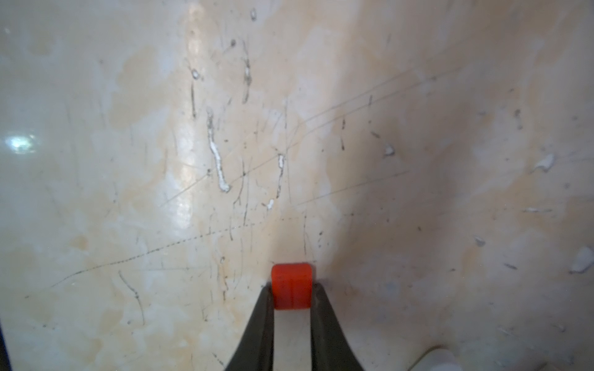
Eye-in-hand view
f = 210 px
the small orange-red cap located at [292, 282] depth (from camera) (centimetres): 9
